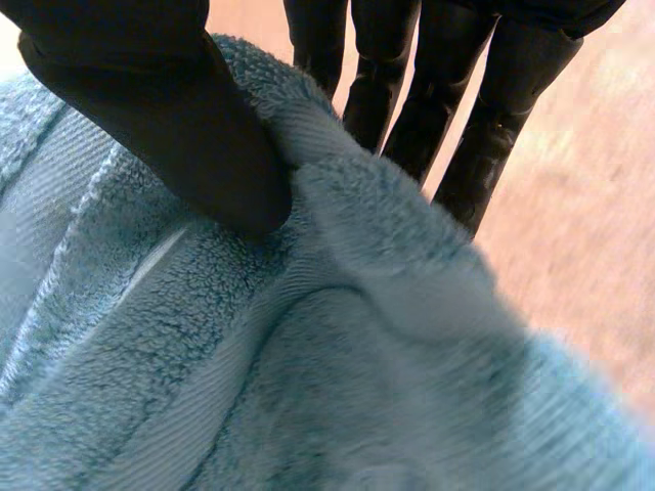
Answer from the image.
(1) What's the as-the-crow-flies distance from point [650, 355] to point [629, 36], in metres? Number only.
Solution: 0.428
(2) How far are point [650, 133] and point [632, 403] from each other, in metres? Number only.
Solution: 0.350
(3) Estimate how far from the lens point [650, 133] is. [metres] Number only.
Solution: 0.528
(4) What's the camera's distance to point [626, 203], in metres? Number only.
Solution: 0.526
(5) In three-dimensional space, how far apart are point [618, 147] and point [546, 157], in metres? Number only.
Solution: 0.089
(6) Guess how far point [546, 157] is from the lens. [metres] Number only.
Solution: 0.561
(7) Say the depth of point [632, 403]. [metres] Number only.
Solution: 0.499
